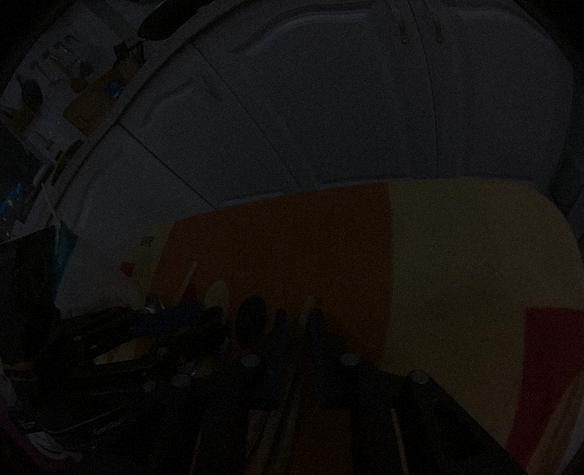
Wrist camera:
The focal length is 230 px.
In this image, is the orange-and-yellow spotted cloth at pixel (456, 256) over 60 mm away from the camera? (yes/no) Yes
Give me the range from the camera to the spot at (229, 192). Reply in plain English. The camera sees the spot at (229, 192) at a depth of 855 mm.
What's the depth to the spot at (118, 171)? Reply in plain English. The distance between the lens and the spot at (118, 171) is 554 mm.
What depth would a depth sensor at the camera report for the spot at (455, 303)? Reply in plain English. Along the camera's viewing axis, the spot at (455, 303) is 95 mm out.
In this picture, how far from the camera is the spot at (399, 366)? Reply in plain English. Relative to the camera, the spot at (399, 366) sits at a depth of 96 mm.
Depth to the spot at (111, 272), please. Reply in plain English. In this image, the depth of the spot at (111, 272) is roughly 212 mm.
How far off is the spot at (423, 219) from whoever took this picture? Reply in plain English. The depth of the spot at (423, 219) is 122 mm.
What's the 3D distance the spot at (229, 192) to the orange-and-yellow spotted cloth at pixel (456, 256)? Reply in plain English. The distance from the spot at (229, 192) to the orange-and-yellow spotted cloth at pixel (456, 256) is 873 mm.
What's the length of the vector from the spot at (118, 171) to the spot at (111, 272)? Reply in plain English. In the real scene, the spot at (118, 171) and the spot at (111, 272) are separated by 600 mm, point to point.
